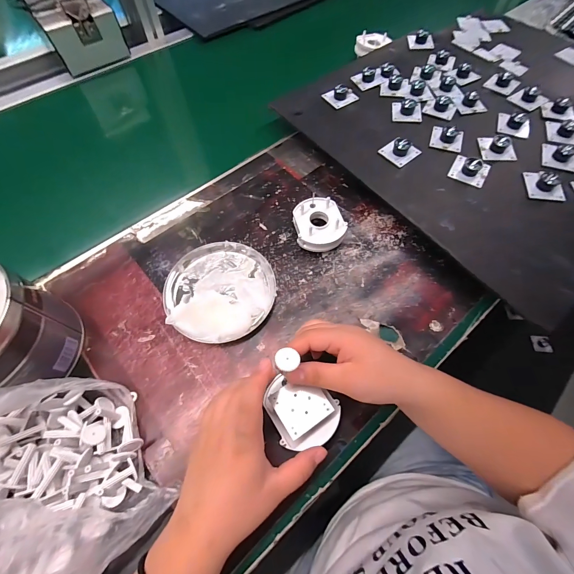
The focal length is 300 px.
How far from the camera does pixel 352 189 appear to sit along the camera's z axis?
0.44 metres

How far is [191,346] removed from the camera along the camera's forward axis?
332 mm

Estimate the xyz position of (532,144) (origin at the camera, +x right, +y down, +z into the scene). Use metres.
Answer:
(0.348, -0.201, 0.420)

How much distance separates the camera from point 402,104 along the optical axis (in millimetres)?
448

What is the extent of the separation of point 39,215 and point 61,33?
1.310 ft

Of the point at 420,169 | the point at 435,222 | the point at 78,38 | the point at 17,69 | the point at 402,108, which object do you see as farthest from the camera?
the point at 17,69

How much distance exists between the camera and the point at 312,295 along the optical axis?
1.177 feet

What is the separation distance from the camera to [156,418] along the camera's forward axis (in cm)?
30.0

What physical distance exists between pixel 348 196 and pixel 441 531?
37.9cm

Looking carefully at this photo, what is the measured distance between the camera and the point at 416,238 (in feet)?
1.29

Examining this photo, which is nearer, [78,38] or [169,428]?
[169,428]

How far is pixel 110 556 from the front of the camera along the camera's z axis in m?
0.23

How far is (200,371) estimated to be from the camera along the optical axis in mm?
320

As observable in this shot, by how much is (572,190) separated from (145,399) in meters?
0.57

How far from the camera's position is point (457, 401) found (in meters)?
0.25

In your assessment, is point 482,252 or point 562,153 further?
point 562,153

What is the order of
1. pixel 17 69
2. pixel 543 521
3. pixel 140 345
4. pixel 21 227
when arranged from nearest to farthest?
pixel 543 521 → pixel 140 345 → pixel 17 69 → pixel 21 227

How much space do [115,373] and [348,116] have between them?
0.47 m

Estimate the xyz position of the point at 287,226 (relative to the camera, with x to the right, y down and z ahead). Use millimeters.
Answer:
(1, -83, 406)

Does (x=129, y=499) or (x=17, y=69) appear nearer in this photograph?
(x=129, y=499)

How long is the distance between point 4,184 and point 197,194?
1.727 feet

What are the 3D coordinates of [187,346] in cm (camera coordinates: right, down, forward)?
(-11.0, 6.7, 33.2)

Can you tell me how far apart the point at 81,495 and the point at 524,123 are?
689mm
